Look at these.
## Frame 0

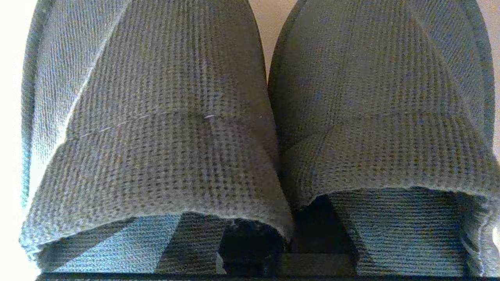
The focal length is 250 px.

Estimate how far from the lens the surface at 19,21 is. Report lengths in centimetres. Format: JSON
{"value_cm": 15.9}
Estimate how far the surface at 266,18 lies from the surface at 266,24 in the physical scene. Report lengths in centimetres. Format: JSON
{"value_cm": 0.5}
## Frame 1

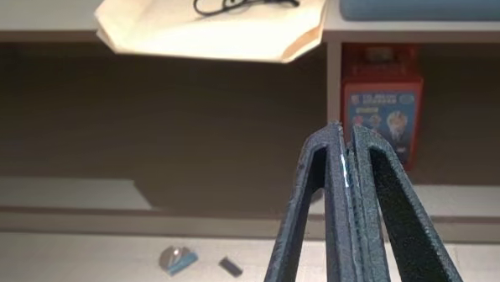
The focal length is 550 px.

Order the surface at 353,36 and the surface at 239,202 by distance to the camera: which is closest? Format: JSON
{"value": "surface at 353,36"}
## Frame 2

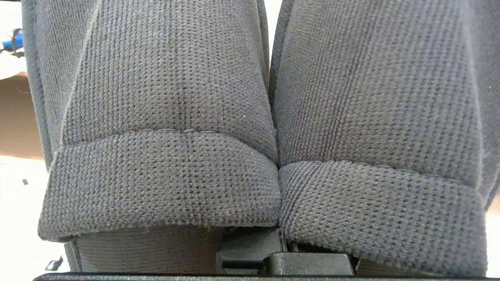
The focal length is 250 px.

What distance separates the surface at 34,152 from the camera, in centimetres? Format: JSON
{"value_cm": 94.8}
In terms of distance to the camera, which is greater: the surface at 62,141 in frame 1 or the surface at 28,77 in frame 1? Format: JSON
{"value": "surface at 28,77 in frame 1"}
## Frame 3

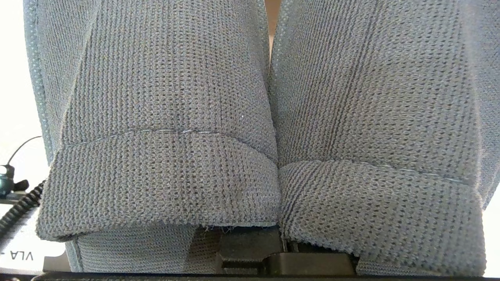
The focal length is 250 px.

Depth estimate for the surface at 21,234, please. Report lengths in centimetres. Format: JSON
{"value_cm": 34.9}
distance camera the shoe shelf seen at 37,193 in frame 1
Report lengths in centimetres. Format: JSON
{"value_cm": 104.7}
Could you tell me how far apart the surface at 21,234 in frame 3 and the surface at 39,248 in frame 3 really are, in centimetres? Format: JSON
{"value_cm": 3.2}
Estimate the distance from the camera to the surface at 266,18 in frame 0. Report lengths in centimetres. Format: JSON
{"value_cm": 16.8}
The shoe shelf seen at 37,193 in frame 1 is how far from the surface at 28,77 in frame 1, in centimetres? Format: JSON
{"value_cm": 38.7}
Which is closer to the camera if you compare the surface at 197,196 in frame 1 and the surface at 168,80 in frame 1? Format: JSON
{"value": "surface at 197,196 in frame 1"}
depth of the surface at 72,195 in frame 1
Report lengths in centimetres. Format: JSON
{"value_cm": 103.5}
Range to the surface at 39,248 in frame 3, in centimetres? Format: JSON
{"value_cm": 34.8}
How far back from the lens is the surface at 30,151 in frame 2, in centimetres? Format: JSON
{"value_cm": 94.8}
